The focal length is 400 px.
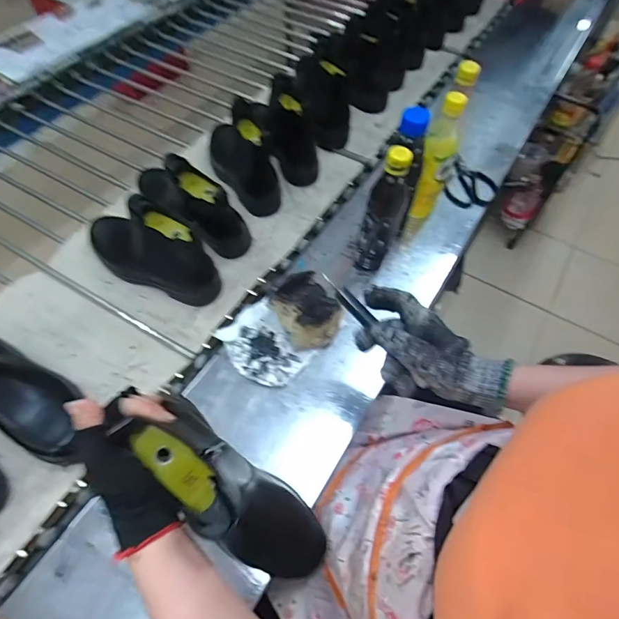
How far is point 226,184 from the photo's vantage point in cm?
83.0

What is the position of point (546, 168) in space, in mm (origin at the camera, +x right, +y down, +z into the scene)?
(851, -505, 1452)

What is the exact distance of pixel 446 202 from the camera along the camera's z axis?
750 millimetres

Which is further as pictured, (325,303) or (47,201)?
(47,201)

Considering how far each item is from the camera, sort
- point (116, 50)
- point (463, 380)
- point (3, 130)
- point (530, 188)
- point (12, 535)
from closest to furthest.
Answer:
point (463, 380)
point (12, 535)
point (3, 130)
point (116, 50)
point (530, 188)

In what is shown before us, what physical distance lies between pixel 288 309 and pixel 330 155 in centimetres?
48.3

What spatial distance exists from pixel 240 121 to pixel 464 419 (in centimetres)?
59.9

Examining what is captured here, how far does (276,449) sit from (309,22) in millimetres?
1278

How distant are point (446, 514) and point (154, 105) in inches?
40.44

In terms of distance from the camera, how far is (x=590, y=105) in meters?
1.206

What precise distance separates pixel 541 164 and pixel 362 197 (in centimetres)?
104.8

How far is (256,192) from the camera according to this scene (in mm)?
763

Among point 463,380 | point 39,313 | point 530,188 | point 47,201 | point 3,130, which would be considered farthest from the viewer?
point 530,188

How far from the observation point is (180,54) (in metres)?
1.096

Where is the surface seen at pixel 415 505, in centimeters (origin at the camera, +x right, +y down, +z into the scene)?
(9.6, 17.8, 35.7)

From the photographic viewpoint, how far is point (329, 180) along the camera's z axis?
0.855 meters

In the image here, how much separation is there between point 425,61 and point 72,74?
91.2 centimetres

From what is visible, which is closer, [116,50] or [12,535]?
[12,535]

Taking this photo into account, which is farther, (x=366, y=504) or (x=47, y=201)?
(x=47, y=201)

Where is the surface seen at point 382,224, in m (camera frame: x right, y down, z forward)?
(0.107, -0.124, 0.590)

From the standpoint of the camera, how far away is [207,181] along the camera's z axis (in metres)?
0.630

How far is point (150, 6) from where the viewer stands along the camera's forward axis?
1160 millimetres

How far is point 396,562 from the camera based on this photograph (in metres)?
0.335
